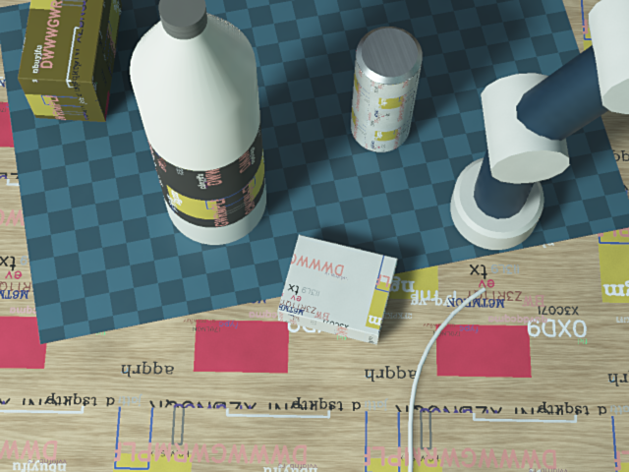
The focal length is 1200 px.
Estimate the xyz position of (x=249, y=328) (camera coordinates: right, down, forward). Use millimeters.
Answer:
(-55, 78, 1010)

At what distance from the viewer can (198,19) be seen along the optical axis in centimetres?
76.0

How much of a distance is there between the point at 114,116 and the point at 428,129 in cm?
28.4

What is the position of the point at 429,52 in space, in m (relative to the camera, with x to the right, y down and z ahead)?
(0.107, -0.170, 1.107)

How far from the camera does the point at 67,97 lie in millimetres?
1038

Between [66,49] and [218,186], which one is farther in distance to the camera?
[66,49]

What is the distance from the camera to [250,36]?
1.112m

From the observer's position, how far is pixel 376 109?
991 mm

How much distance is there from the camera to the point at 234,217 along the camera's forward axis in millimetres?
991

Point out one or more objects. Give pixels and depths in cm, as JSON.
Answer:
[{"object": "box", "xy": [337, 289], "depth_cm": 99.4}, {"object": "bottle", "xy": [202, 121], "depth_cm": 82.0}]

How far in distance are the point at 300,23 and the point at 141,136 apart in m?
0.185

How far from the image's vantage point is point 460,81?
1097 millimetres

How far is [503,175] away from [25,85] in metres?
0.416

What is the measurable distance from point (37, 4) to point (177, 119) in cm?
28.9

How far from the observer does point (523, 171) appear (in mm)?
896

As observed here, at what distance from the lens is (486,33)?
1115 mm

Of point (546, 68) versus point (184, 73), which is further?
point (546, 68)

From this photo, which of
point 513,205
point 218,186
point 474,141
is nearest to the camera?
point 218,186
